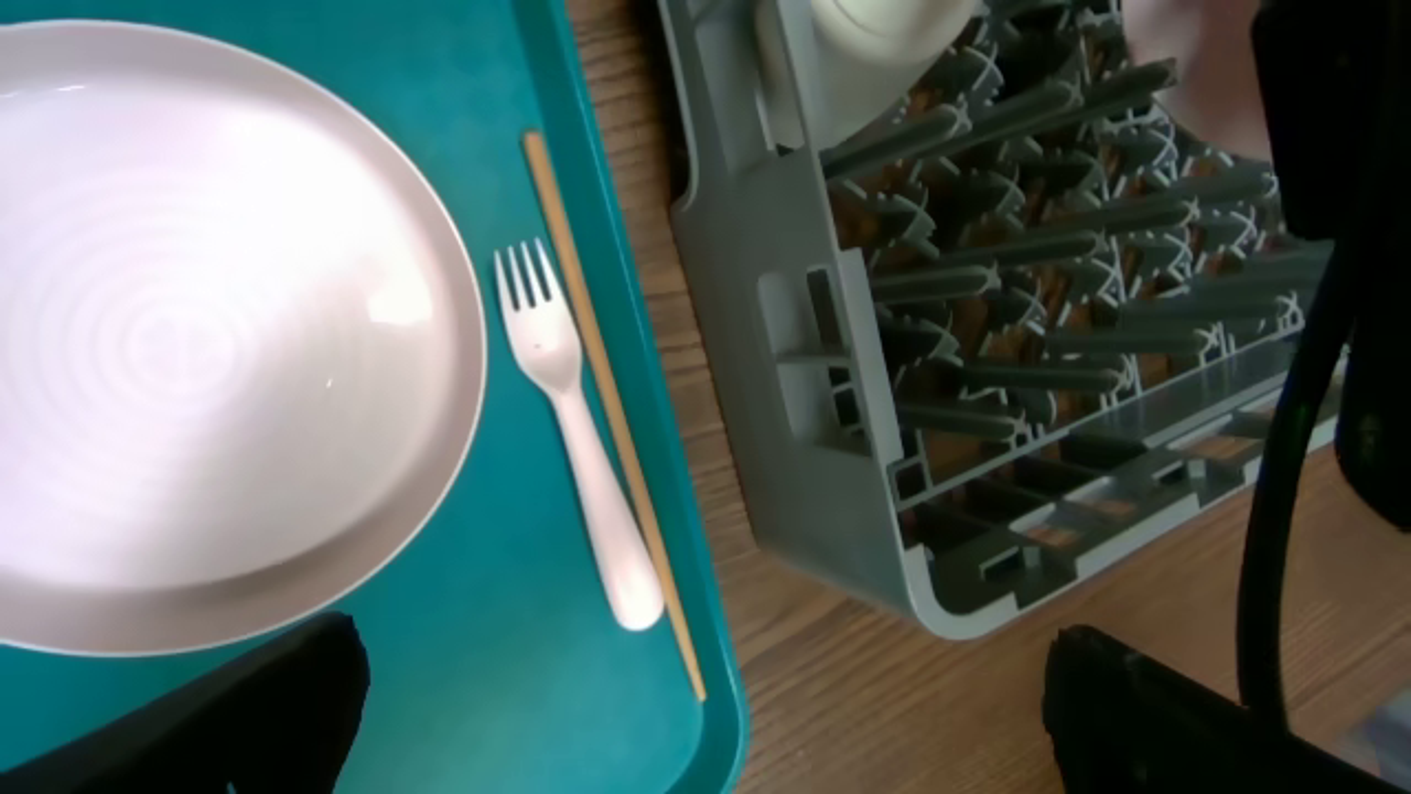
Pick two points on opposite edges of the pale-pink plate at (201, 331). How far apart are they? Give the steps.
Real span ~ 18.4 cm
Edges: (243, 51), (243, 638)
Span in pixels = 638 - 51 = 587 px
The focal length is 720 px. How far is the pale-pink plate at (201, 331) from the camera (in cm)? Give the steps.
Distance = focal length * real span / span in pixels = 720 * 18.4 / 587 = 22.6 cm
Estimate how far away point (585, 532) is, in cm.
28.4
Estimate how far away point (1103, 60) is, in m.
0.35
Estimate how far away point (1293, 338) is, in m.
0.39
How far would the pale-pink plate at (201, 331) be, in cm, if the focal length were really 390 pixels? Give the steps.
Distance = focal length * real span / span in pixels = 390 * 18.4 / 587 = 12.2 cm
